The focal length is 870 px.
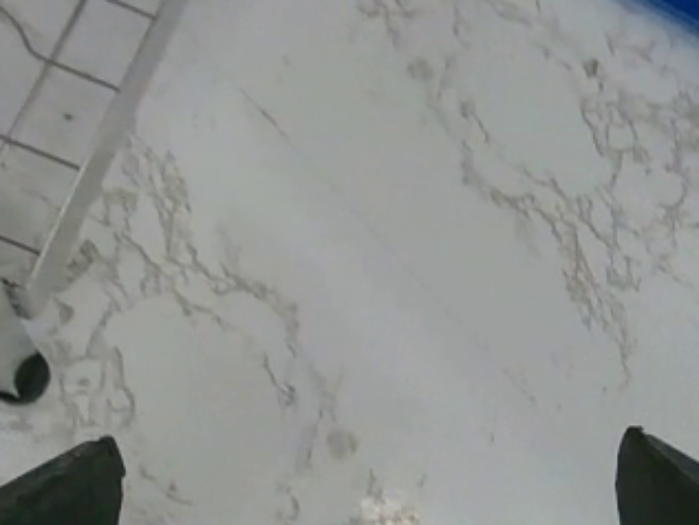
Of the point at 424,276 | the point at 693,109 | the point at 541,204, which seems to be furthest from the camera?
the point at 693,109

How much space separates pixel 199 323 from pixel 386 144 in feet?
0.42

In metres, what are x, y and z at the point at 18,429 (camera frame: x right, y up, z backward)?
(-0.131, -0.066, -0.339)

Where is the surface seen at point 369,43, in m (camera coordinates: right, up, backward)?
(0.010, 0.108, -0.443)

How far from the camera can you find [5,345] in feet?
0.98

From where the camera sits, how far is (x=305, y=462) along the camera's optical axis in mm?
355

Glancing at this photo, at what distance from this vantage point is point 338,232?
399mm

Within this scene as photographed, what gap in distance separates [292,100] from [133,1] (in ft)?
0.29

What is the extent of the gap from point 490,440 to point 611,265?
11.1 centimetres

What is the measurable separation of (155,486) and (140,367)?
0.164 feet

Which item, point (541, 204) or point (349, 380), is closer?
point (349, 380)

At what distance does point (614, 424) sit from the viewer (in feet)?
1.28

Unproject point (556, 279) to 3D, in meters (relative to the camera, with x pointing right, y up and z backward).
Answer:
(0.099, -0.008, -0.413)

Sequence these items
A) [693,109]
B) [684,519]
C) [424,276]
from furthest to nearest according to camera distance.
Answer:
[693,109], [424,276], [684,519]

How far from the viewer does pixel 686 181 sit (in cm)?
45.0

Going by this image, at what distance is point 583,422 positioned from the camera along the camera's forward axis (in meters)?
0.39

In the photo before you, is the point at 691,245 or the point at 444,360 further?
the point at 691,245

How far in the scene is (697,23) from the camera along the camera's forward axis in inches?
18.85

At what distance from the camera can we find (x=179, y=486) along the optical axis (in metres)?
0.34

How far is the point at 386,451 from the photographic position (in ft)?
1.19

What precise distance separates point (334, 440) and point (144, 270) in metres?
0.11

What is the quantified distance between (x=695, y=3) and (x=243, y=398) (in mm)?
331

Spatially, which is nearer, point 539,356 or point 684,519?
point 684,519
